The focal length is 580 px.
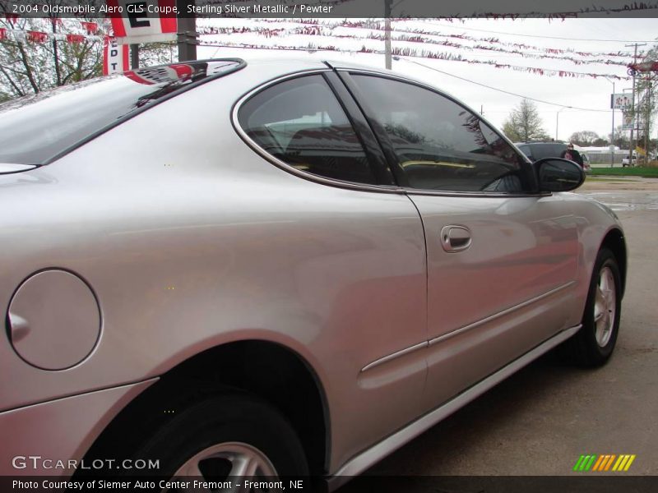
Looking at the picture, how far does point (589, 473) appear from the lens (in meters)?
2.38

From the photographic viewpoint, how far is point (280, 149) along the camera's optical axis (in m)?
1.78

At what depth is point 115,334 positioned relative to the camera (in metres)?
1.18

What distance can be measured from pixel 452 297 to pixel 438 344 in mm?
179

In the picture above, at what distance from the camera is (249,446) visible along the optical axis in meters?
1.43

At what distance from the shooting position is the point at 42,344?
42.6 inches

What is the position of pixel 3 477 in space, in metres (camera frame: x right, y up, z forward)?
(-0.61, -0.43, 1.08)

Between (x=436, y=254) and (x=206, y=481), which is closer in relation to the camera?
(x=206, y=481)

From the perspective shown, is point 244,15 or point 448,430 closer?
point 448,430

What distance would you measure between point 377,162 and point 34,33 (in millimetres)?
8709

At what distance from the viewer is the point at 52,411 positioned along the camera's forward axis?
1093mm

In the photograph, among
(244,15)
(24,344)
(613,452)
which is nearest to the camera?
(24,344)

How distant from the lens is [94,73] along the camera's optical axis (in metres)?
18.1

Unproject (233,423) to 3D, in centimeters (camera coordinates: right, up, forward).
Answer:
(-23, -43, 139)

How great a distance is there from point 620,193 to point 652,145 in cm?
6352

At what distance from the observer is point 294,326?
5.00ft

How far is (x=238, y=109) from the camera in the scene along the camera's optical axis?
1.71 metres

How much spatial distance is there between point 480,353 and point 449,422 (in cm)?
69

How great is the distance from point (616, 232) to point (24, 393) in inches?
140

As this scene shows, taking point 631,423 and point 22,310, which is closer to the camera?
point 22,310

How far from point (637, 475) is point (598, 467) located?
14cm

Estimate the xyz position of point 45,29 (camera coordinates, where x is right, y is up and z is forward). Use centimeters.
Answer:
(-596, 456, 1211)

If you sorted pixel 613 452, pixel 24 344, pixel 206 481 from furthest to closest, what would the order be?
1. pixel 613 452
2. pixel 206 481
3. pixel 24 344
